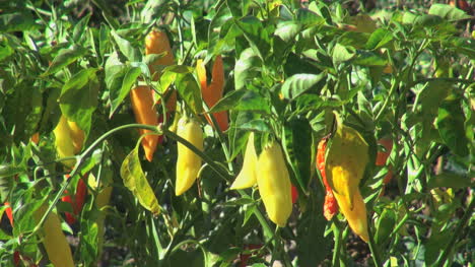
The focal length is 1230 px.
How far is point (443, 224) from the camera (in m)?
1.277
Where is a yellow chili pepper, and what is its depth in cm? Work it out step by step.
Location: (348, 175)
Edge pixels: (337, 114), (364, 241)
Apparent span = sqrt((364 - 337)^2 + (241 - 114)^2) = 130 px
Actual span ≈ 10.3 cm
Distance = focal length * actual span / apparent span = 1230 * 10.3 / 130 = 97.5 cm
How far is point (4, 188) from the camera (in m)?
1.134
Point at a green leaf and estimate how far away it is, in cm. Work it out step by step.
Location: (298, 149)
Edge pixels: (295, 119), (303, 191)
Apparent span = sqrt((303 - 295)^2 + (191 - 119)^2) = 72 px
Actual span ≈ 5.7 cm
Distance = focal length * actual span / apparent span = 1230 * 5.7 / 72 = 97.4 cm
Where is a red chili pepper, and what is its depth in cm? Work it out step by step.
Location: (328, 189)
Edge pixels: (320, 141), (331, 218)
Apparent span = sqrt((331 - 320)^2 + (218 - 141)^2) = 78 px
Actual span ≈ 6.8 cm
Distance = focal length * actual span / apparent span = 1230 * 6.8 / 78 = 107.2 cm
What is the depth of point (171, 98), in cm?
119.4
